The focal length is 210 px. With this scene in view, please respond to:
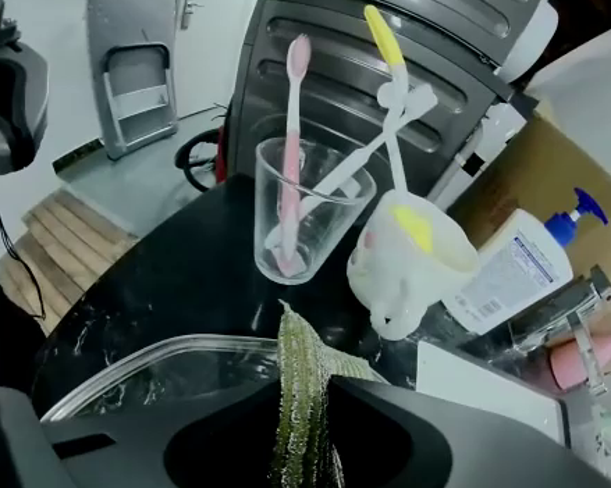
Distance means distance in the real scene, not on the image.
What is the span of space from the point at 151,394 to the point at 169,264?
10.3cm

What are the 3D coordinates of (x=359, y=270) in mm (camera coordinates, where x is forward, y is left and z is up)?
(181, -48, -23)

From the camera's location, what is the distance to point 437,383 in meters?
0.160

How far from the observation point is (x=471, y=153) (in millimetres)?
370

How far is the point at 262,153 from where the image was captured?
13.9 centimetres

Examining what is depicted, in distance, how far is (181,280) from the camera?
0.518 feet

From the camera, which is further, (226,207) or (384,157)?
(384,157)

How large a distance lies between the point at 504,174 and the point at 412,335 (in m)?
0.578

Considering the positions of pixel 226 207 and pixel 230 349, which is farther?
pixel 226 207

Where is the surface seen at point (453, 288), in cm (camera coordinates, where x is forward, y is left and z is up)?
(13.3, -11.0, -3.1)

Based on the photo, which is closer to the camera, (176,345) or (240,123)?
(176,345)

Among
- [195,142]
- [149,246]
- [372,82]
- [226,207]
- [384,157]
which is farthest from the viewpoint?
[195,142]

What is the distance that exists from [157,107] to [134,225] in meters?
0.999

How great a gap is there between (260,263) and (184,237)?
79mm

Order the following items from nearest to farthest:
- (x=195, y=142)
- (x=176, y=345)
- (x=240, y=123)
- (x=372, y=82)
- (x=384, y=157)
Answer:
(x=176, y=345) → (x=372, y=82) → (x=384, y=157) → (x=240, y=123) → (x=195, y=142)

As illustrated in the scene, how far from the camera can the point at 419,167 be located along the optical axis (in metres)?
0.416

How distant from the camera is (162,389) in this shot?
97 mm

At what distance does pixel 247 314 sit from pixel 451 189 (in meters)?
0.856

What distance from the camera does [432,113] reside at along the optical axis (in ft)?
1.117

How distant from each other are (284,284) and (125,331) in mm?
132

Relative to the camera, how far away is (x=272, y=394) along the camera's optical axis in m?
0.078

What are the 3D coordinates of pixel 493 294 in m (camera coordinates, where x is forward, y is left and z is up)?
(0.173, -0.203, -0.049)

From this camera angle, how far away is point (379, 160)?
0.437 meters
